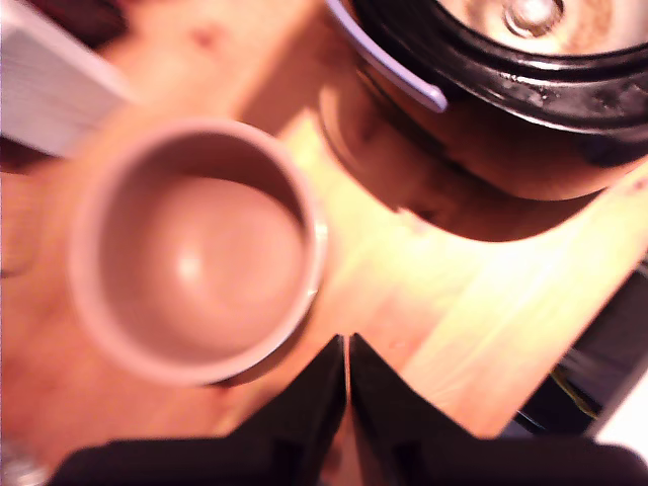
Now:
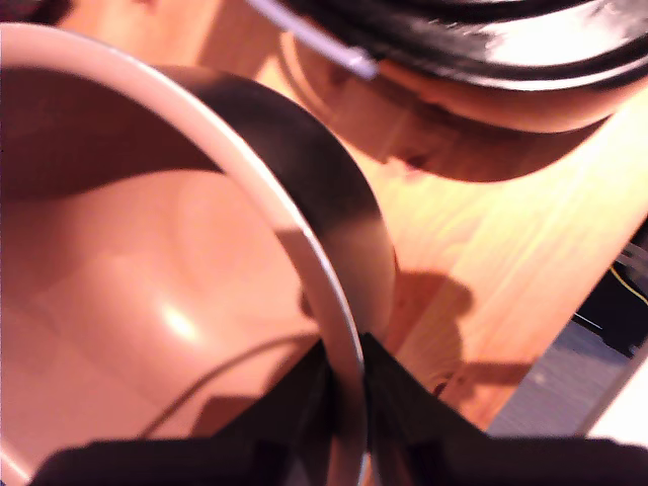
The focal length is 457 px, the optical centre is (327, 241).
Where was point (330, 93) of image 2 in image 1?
[358, 147]
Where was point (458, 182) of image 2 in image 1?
[459, 238]
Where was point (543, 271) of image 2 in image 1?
[527, 327]
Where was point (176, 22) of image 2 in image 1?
[228, 65]
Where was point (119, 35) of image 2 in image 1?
[172, 66]
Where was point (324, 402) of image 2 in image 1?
on the gripper
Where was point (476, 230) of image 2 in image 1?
[471, 282]
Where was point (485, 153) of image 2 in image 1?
[485, 217]
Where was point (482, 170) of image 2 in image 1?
[481, 231]
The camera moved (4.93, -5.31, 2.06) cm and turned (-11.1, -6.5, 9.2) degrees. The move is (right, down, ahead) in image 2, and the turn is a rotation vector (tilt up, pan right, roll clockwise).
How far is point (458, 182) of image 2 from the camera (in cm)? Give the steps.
In image 1: (459, 238)
Lens distortion: small
Corrected for the turn = (459, 238) rotated by (11.1, 6.5, -9.2) degrees = (512, 119)
Parallax in y = 119 − 182 = -63 px
Pixels from centre = 119 − 241 = -122 px
Depth = (focal length × move down − pixels from centre × move ahead) / parallax = (457 × (-5.31) − (-122) × 2.06) / (-63) = (-2426.67 − (-251.32)) / (-63) = -2175.35 / (-63) = 34.5 cm
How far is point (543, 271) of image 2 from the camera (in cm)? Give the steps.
In image 1: (527, 327)
Lens distortion: small
Corrected for the turn = (527, 327) rotated by (11.1, 6.5, -9.2) degrees = (594, 201)
Parallax in y = 201 − 271 = -70 px
Pixels from centre = 201 − 241 = -40 px
Depth = (focal length × move down − pixels from centre × move ahead) / parallax = (457 × (-5.31) − (-40) × 2.06) / (-70) = (-2426.67 − (-82.4)) / (-70) = -2344.27 / (-70) = 33.5 cm
